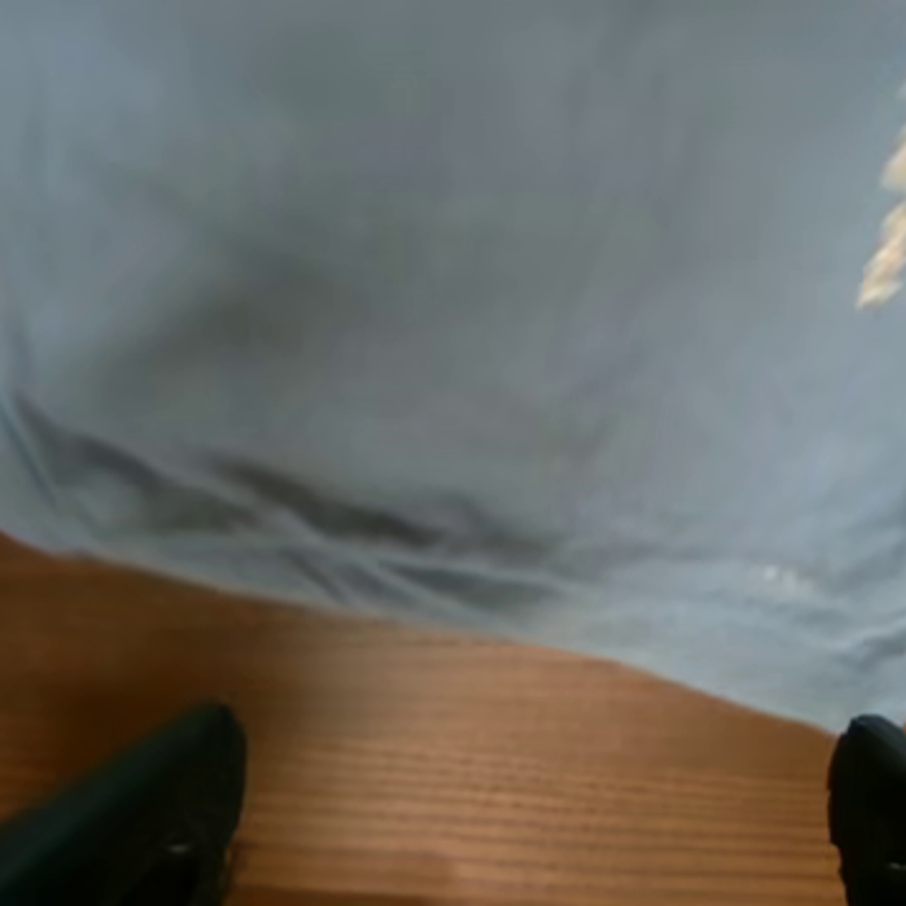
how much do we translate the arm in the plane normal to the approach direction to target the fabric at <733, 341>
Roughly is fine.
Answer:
Translate 0.04 m right and 0.01 m up.
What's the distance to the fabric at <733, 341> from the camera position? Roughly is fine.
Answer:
Estimated at 0.19 m.
